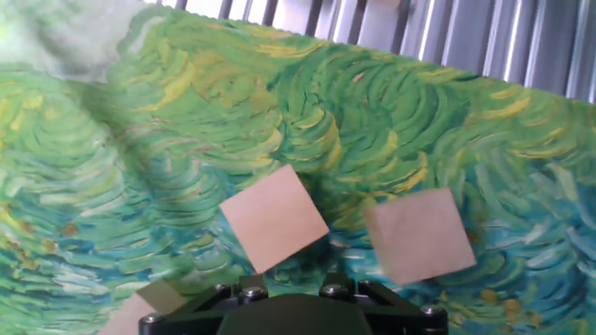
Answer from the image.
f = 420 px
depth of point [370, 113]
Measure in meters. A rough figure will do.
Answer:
Roughly 0.37 m.
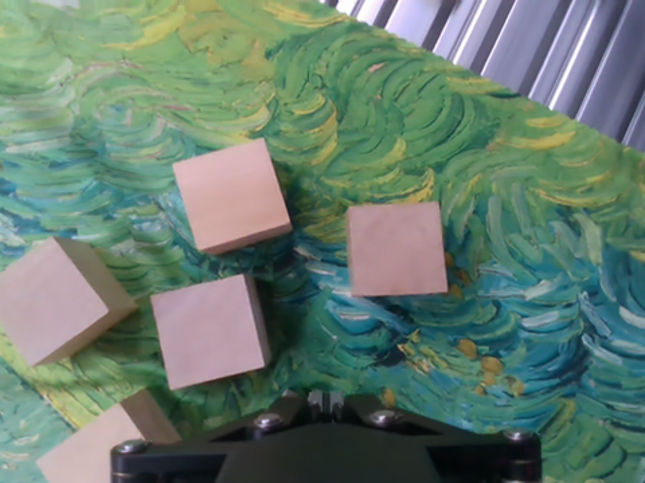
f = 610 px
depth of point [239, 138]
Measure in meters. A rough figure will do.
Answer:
Roughly 0.44 m.
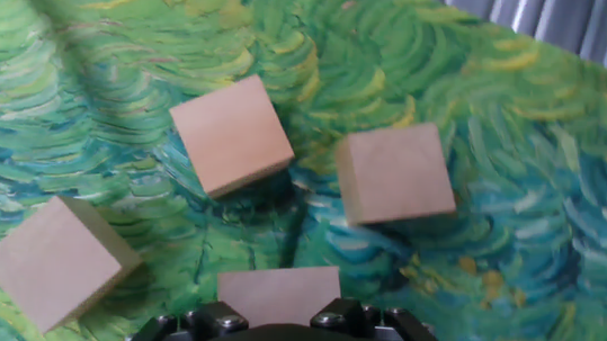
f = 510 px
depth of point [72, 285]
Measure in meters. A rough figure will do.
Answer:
Roughly 0.29 m.
